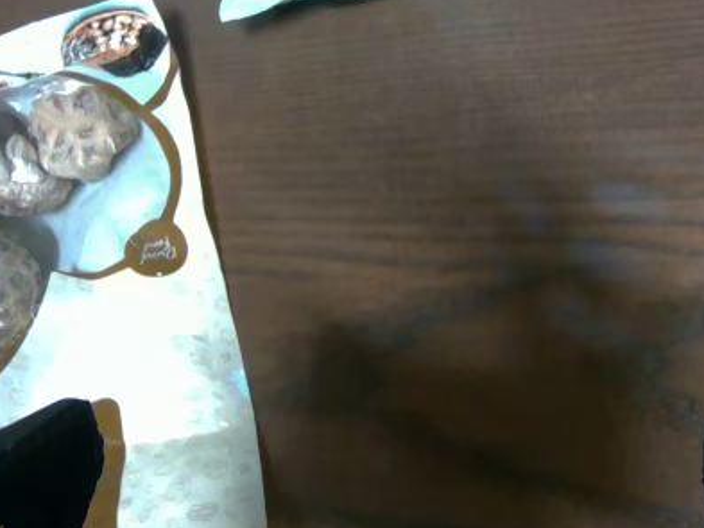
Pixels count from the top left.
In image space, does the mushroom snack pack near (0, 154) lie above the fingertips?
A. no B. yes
B

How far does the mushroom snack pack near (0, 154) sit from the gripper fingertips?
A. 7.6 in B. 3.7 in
A

